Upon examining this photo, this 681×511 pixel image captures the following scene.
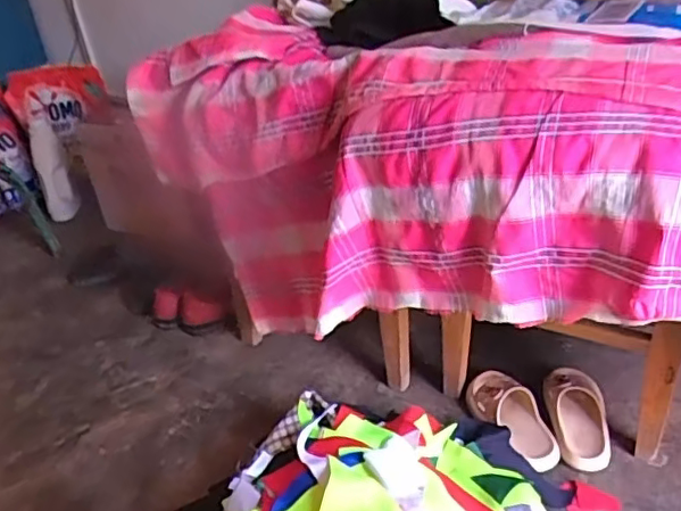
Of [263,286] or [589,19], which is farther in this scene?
[263,286]

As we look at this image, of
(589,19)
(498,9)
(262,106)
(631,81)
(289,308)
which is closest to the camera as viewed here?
(631,81)

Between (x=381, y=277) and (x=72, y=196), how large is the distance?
1260 millimetres

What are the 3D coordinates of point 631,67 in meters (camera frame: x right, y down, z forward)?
(0.347, -0.224, 0.755)

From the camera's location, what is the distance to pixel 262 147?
1.079 meters

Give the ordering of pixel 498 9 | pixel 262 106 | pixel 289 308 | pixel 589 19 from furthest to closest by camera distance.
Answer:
pixel 289 308 > pixel 262 106 > pixel 498 9 > pixel 589 19

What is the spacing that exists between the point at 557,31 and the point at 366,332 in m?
0.707

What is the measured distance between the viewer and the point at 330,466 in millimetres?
945

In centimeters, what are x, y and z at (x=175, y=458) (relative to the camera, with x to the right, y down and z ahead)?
(-27.7, 34.4, 114.9)

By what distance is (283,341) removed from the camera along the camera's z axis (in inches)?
52.53

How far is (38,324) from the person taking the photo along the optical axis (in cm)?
149.7

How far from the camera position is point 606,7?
84.3 centimetres

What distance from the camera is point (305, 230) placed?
1.122 meters

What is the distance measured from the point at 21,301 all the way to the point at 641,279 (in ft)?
4.445

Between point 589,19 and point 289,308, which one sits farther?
point 289,308

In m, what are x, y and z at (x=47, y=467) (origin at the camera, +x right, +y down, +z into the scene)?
(-0.490, 0.357, 1.164)

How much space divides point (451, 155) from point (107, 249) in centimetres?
115.0

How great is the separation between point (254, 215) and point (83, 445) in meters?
0.501

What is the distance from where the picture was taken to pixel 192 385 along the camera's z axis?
1.293 metres

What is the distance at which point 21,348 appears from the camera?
146.9 centimetres

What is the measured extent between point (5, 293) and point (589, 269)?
1.338 metres

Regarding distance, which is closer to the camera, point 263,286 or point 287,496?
point 287,496

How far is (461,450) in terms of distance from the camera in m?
0.981
